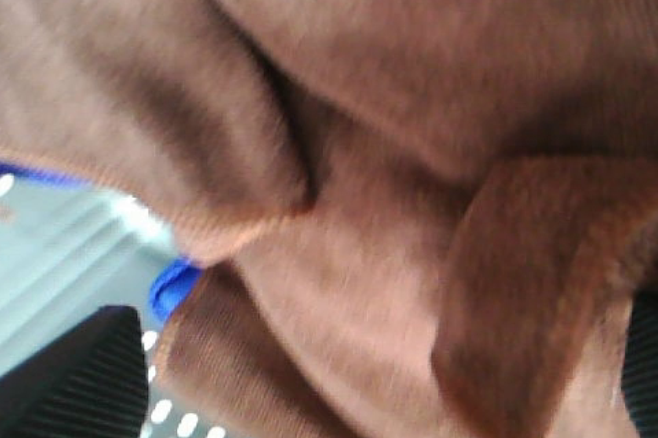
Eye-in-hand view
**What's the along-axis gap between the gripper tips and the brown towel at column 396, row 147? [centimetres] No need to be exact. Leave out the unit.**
3

